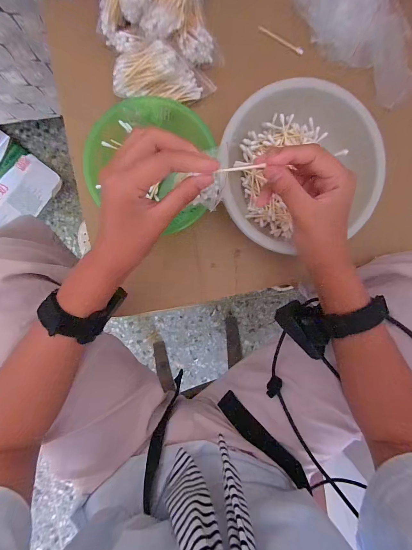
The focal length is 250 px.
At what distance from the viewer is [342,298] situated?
25.9 cm

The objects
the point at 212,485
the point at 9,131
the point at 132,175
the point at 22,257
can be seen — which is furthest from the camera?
the point at 9,131

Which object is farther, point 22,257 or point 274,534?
point 22,257

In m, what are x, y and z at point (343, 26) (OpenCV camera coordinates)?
(0.188, -0.337, 0.337)

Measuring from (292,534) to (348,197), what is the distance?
0.305 m

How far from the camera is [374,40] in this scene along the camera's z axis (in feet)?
1.110

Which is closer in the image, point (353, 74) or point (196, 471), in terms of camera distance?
point (196, 471)

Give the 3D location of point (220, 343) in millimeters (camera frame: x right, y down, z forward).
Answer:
(48, 223, 812)

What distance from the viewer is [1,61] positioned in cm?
49.8

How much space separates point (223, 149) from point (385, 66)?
0.276 m

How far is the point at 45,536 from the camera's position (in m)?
0.290

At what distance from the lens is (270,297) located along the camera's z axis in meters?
0.810

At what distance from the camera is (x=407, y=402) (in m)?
0.261

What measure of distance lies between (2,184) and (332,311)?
939 mm

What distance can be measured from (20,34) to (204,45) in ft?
1.273

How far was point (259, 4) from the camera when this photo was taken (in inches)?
13.01

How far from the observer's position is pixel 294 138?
0.323m

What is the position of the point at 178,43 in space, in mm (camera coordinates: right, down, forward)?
(-34, -288, 308)

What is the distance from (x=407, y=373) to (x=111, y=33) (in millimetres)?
524

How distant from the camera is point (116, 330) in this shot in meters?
0.777

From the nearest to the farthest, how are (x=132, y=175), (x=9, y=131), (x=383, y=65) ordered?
(x=132, y=175) → (x=383, y=65) → (x=9, y=131)

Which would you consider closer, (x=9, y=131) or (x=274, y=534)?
(x=274, y=534)

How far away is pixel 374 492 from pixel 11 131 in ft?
3.592
